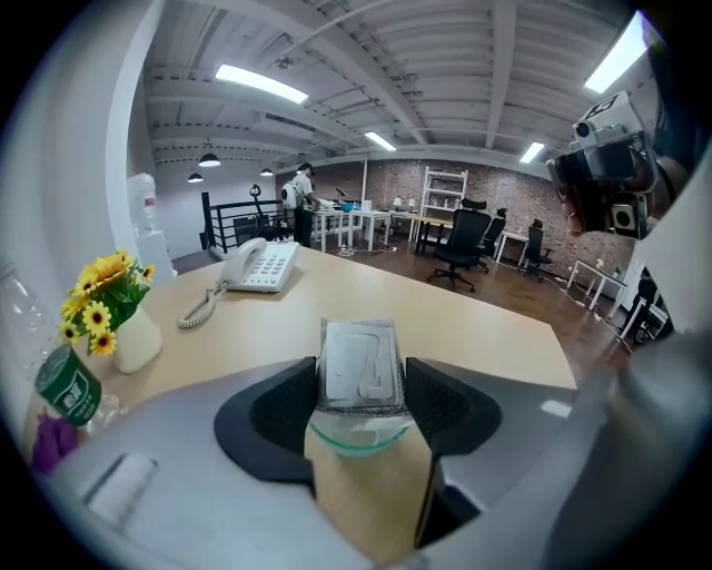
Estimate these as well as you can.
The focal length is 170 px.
[request] Tell me the distance between the flat white packet seen at column 358, row 364 and pixel column 427, row 194. Report lengths in m.
[reply] About 5.0 meters.
